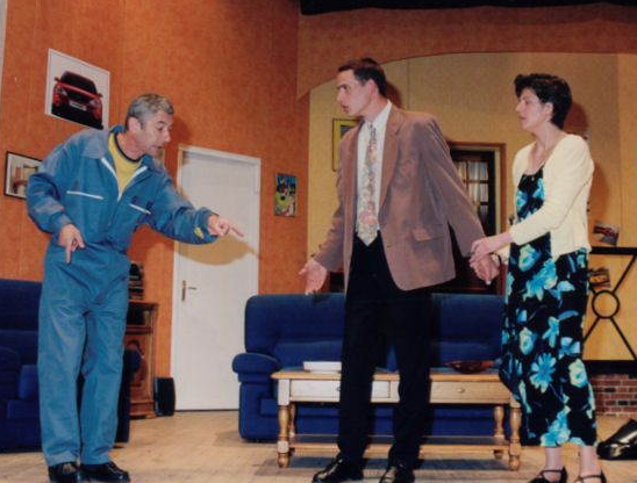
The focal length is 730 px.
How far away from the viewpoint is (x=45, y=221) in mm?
2609

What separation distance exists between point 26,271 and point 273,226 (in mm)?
2694

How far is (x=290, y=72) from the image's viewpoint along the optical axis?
7.42 m

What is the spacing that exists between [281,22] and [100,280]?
5.19 meters

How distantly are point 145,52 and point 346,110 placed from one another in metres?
3.70

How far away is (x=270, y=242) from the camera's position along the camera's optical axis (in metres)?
7.02

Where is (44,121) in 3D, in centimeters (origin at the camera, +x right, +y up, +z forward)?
(-190, 83, 506)

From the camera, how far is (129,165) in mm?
2850

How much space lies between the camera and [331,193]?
778cm

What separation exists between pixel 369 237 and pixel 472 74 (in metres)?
5.93

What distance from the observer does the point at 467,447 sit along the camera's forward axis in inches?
129

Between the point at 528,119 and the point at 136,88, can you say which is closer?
the point at 528,119

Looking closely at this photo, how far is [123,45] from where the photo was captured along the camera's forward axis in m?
5.92

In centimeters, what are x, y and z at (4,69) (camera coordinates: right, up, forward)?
(-204, 112, 474)

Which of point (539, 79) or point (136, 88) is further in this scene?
point (136, 88)

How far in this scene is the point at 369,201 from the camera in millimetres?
2810

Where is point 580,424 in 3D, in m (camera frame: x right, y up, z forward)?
(0.90, -0.63, 2.52)

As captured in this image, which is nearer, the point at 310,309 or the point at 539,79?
the point at 539,79

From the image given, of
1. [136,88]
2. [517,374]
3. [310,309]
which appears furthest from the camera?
[136,88]

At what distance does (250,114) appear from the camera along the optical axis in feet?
22.8

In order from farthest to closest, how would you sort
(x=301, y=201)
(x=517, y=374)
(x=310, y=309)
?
(x=301, y=201), (x=310, y=309), (x=517, y=374)

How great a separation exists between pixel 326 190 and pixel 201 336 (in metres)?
2.24

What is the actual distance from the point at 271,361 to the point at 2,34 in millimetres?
2681
